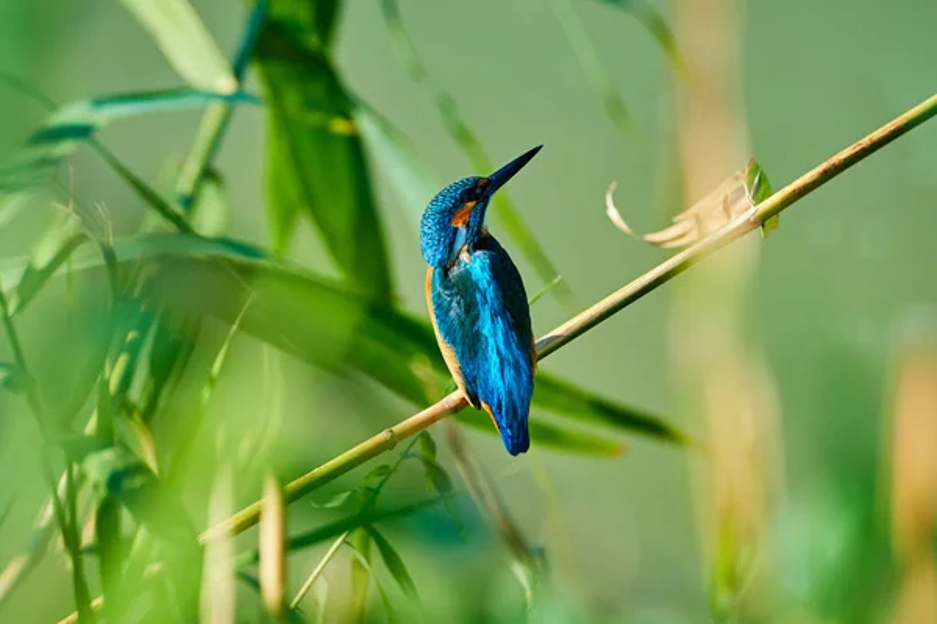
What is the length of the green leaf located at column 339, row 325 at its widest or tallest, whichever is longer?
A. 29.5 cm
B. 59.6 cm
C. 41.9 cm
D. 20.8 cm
A
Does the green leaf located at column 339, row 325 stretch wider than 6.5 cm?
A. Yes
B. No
B
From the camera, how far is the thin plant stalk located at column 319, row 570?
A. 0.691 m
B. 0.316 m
A
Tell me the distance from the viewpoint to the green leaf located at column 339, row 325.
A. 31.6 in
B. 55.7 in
A
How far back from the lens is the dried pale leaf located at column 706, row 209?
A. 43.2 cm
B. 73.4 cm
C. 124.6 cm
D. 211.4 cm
B
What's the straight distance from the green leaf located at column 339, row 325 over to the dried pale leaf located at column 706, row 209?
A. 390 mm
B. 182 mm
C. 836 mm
B
